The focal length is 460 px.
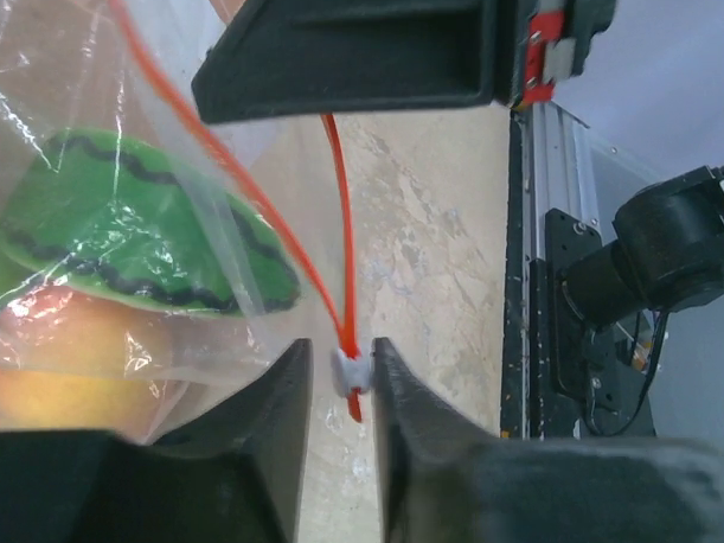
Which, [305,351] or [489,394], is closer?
[305,351]

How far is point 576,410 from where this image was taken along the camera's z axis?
371 millimetres

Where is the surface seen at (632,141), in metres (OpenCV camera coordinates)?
(0.364, -0.175, 0.610)

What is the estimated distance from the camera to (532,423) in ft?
1.15

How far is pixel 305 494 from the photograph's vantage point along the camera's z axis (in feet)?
0.84

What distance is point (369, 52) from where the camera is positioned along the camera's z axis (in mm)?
120

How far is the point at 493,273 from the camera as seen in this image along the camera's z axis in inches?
16.13

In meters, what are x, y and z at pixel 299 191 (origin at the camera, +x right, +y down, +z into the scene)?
(-0.048, -0.061, 0.353)

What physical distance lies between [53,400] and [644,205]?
0.38m

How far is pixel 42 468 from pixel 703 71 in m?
0.69

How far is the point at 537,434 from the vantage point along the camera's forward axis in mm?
345

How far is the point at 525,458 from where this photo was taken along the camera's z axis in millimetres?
35

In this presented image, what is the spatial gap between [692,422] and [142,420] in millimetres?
466

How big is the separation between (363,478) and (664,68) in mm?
564

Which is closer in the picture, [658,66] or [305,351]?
[305,351]

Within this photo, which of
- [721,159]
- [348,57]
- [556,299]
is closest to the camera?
[348,57]

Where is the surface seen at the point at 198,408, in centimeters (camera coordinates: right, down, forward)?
(-8.6, 7.2, 24.4)

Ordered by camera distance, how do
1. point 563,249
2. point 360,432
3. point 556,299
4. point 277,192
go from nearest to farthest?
point 360,432 < point 277,192 < point 556,299 < point 563,249

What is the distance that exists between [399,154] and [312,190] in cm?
10.9

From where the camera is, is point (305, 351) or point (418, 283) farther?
point (418, 283)

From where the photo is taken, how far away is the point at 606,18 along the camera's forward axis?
0.332 feet

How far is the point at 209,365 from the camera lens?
245 millimetres

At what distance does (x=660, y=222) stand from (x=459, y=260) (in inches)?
5.94
